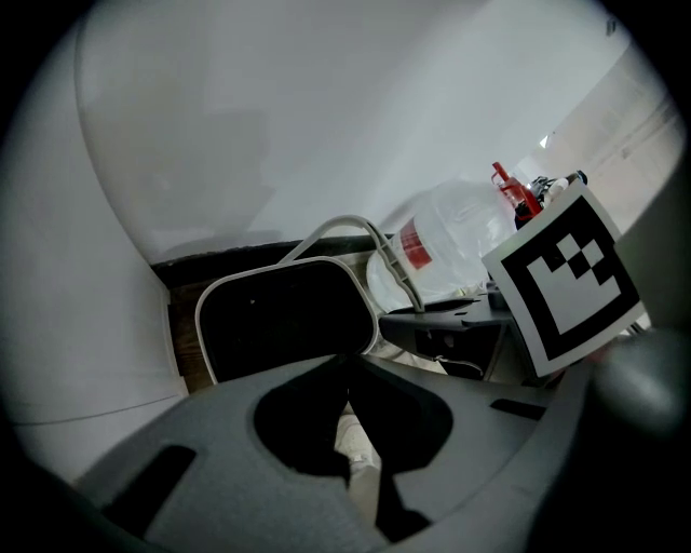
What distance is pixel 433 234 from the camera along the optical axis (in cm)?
35.6

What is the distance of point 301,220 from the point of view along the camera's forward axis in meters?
0.345

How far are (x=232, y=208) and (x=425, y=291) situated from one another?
1.599ft

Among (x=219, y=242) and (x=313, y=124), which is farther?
(x=219, y=242)

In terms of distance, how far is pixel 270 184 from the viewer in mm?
230

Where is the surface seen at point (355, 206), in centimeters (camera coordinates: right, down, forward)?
(2.5, -17.0, 38.2)

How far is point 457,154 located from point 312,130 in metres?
0.392

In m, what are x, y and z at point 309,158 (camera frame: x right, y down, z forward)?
(-0.056, -0.184, 0.219)

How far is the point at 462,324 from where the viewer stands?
85 mm

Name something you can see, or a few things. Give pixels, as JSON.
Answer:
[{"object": "container", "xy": [283, 319]}]

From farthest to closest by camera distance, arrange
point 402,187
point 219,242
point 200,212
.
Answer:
point 402,187 → point 219,242 → point 200,212

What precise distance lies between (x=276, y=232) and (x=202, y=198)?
0.169 meters

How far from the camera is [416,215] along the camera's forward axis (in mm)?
429

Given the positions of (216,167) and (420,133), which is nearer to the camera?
(216,167)

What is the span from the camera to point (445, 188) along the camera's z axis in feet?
1.228

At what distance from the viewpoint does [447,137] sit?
264mm

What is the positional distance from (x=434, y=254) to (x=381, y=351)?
33.1cm

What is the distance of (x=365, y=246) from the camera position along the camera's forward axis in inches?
23.96
